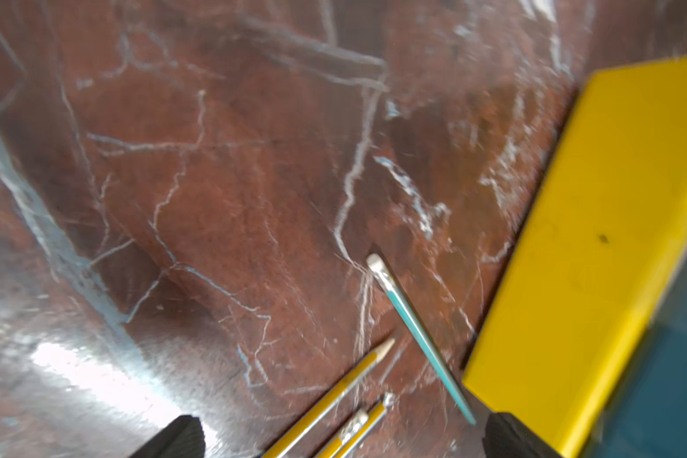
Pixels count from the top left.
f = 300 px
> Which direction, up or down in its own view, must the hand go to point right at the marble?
Up.
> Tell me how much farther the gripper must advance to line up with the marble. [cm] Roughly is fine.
Approximately 4 centimeters.
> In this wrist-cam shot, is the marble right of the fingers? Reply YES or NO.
NO.
